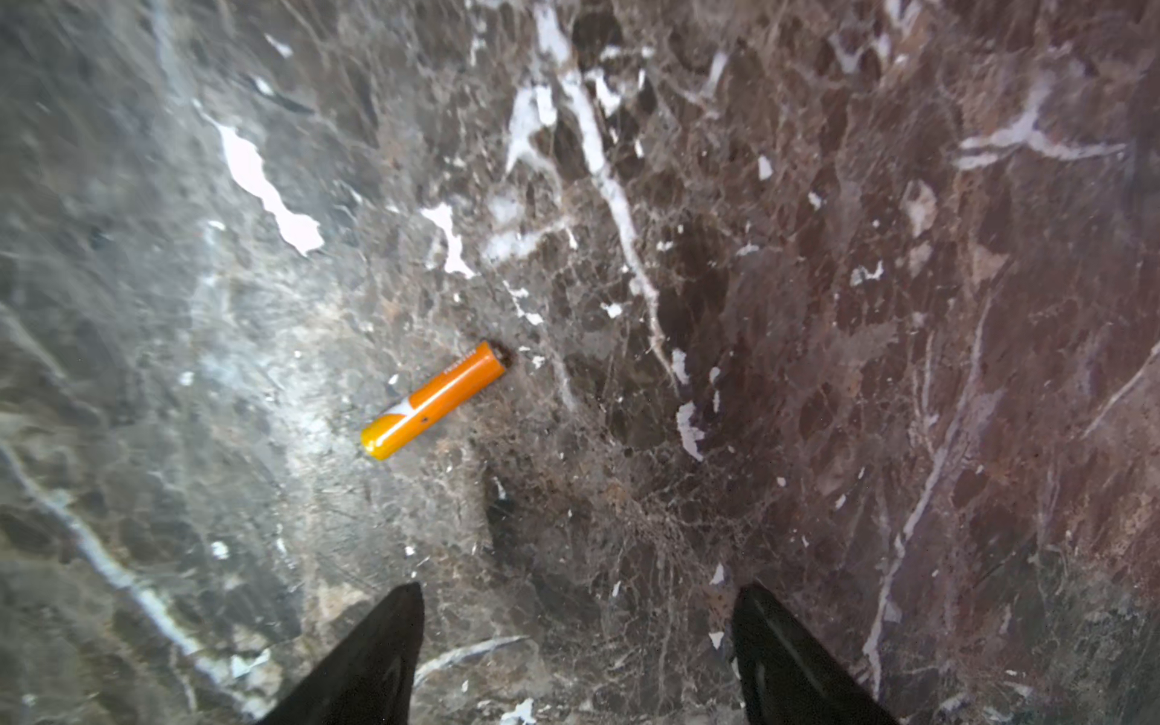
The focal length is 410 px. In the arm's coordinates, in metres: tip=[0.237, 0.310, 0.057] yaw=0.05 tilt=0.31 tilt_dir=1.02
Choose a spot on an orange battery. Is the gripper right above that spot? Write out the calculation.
Orange battery: at (473, 373)
Spot straight below the gripper: (547, 509)
Gap right in the picture ~ -0.021 m
Gap up in the picture ~ 0.046 m
Picture right, in the arm's axes = (cos(yaw), sin(yaw)) = (cos(0.05), sin(0.05)) = (0.999, 0.050)
Picture up, in the arm's axes = (-sin(yaw), cos(yaw)) = (-0.050, 0.999)
Move = gap right * picture right + gap up * picture up = -0.021 * (0.999, 0.050) + 0.046 * (-0.050, 0.999) = (-0.023, 0.045) m
Target = tip + move = (0.237, 0.310) + (-0.023, 0.045) = (0.214, 0.355) m
Length of the move = sqrt((-0.023)**2 + 0.045**2) = 0.051 m
Lined up (within 0.02 m)? 0.051 >= 0.02, so no
